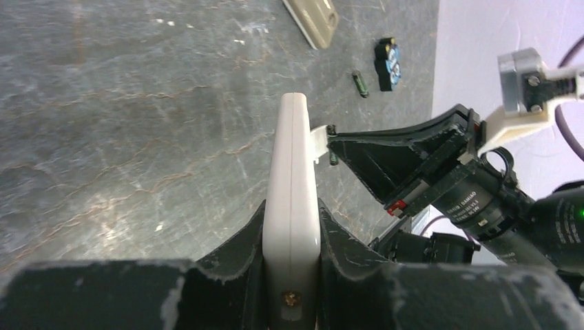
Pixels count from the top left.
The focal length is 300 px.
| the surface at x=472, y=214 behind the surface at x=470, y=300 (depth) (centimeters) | 21 |
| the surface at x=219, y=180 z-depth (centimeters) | 23 |
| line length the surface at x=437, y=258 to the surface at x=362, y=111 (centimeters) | 30 |
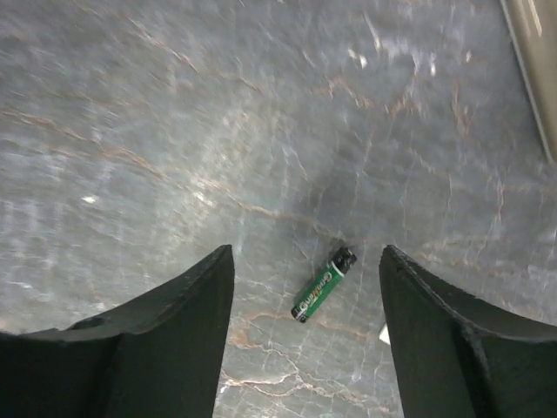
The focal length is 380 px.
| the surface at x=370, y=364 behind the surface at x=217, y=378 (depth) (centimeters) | 8 |
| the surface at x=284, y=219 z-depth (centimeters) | 19 |
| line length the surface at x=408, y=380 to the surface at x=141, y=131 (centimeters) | 16 |
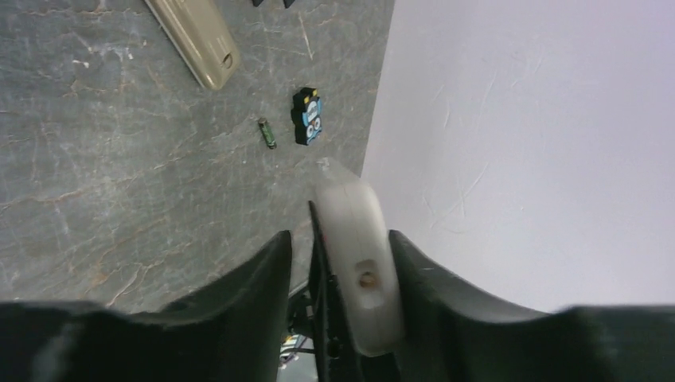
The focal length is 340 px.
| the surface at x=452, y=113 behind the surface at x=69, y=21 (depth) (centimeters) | 58 |
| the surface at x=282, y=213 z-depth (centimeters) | 50 |
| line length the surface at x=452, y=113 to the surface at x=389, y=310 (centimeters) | 75 |
